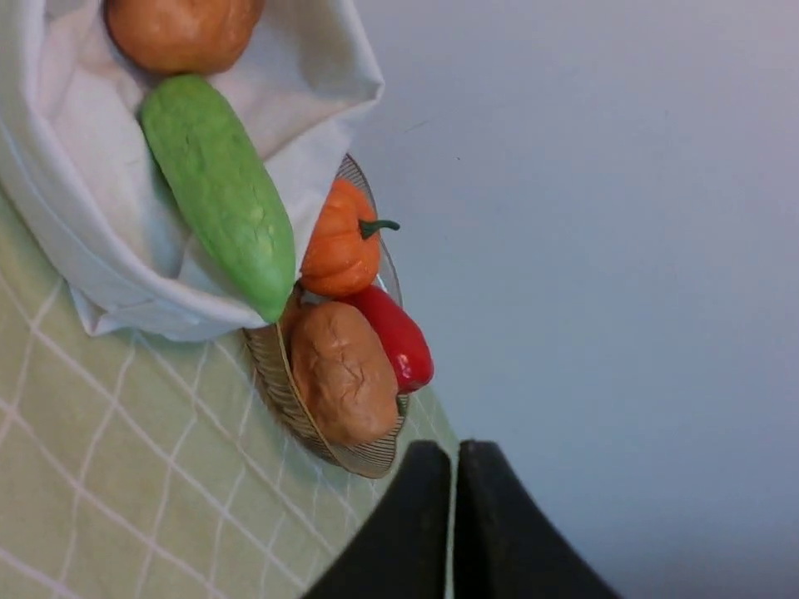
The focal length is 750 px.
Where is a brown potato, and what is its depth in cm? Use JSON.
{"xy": [182, 32], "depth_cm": 34.3}
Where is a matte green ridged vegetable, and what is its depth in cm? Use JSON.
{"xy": [218, 189], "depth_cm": 33.3}
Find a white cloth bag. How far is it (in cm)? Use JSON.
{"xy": [71, 199], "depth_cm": 25.4}
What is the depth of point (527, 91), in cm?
58.8
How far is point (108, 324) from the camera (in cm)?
31.2
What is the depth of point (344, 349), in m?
0.45
